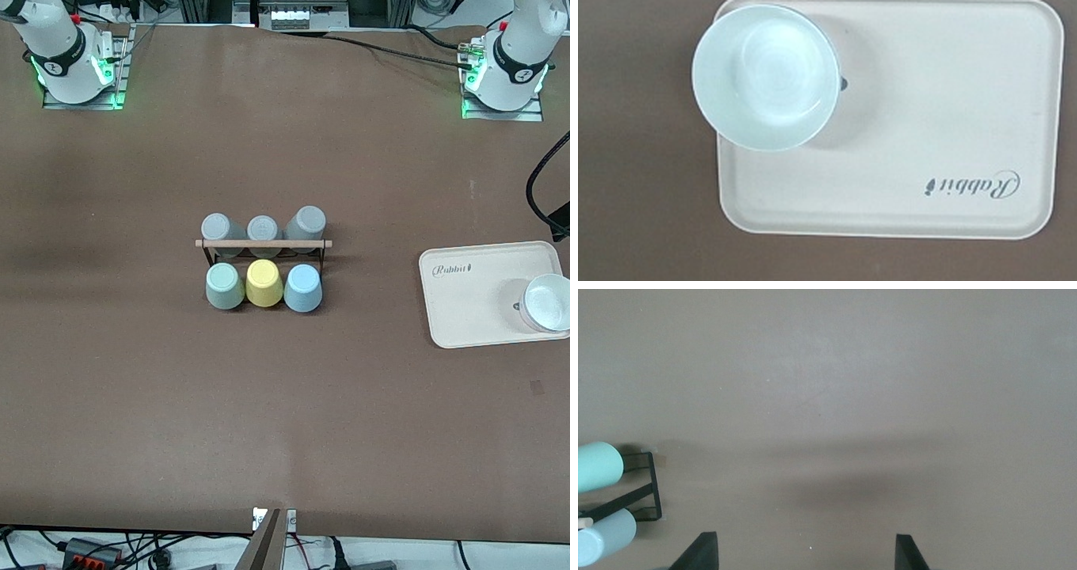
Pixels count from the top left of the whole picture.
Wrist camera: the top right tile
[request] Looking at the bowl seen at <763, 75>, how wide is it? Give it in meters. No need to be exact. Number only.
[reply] 0.12
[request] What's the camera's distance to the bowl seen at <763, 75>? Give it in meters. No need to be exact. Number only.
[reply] 0.50
